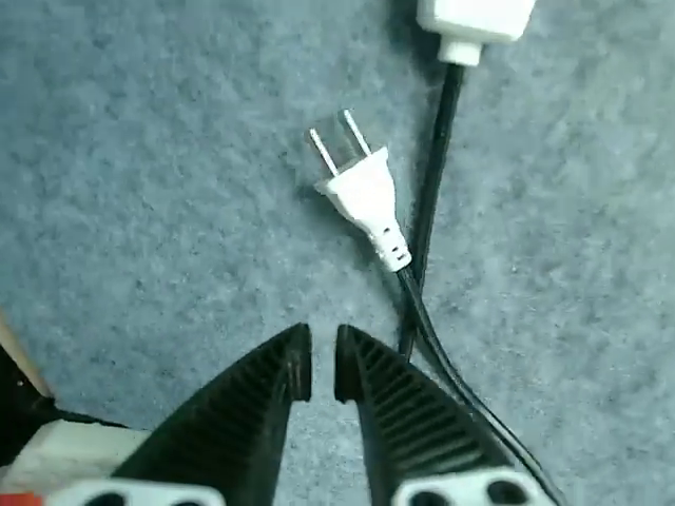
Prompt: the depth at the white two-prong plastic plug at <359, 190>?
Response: Roughly 14.1 centimeters from the viewpoint.

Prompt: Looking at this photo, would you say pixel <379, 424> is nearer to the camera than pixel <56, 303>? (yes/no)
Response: yes

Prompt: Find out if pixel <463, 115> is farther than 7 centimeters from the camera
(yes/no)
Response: yes

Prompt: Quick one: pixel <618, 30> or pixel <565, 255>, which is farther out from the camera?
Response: My answer is pixel <565, 255>.

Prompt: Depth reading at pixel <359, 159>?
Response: It's roughly 14.4 centimeters from the lens.

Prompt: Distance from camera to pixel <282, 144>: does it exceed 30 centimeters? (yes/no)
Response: no

